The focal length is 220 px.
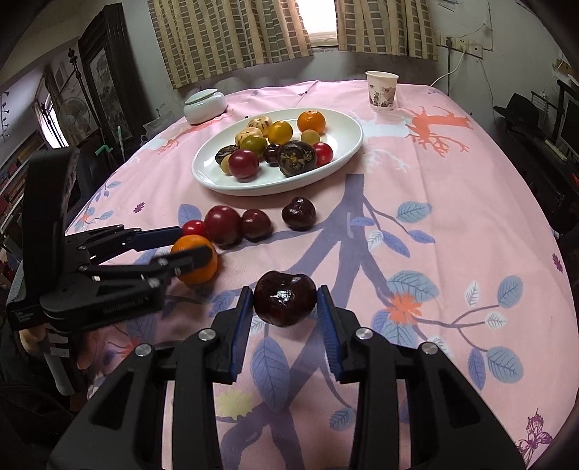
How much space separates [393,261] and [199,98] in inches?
25.39

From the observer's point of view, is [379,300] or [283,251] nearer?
[379,300]

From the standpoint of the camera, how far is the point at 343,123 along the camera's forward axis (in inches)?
12.42

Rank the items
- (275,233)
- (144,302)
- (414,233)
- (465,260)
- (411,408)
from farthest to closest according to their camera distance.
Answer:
(275,233)
(414,233)
(465,260)
(144,302)
(411,408)

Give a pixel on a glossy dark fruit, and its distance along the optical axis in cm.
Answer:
(284, 304), 10.7 cm

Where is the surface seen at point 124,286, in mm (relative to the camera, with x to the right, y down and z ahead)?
(-93, 29, 100)

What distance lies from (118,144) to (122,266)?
196.2 cm

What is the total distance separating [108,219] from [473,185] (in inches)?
23.26

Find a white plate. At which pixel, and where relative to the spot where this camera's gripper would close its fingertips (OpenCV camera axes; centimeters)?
[341, 137], offset (8.2, -18.7, 17.9)

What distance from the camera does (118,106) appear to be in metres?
1.117

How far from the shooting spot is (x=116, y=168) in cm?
148.2

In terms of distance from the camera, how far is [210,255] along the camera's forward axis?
0.177m

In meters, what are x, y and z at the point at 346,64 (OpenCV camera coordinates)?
(0.304, -0.879, 0.858)

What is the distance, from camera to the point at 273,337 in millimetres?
152

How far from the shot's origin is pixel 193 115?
1.796 feet

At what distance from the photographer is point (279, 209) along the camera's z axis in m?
0.243

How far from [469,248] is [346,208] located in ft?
0.439

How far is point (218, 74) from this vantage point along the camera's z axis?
1.028 metres

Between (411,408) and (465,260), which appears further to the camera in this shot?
(465,260)
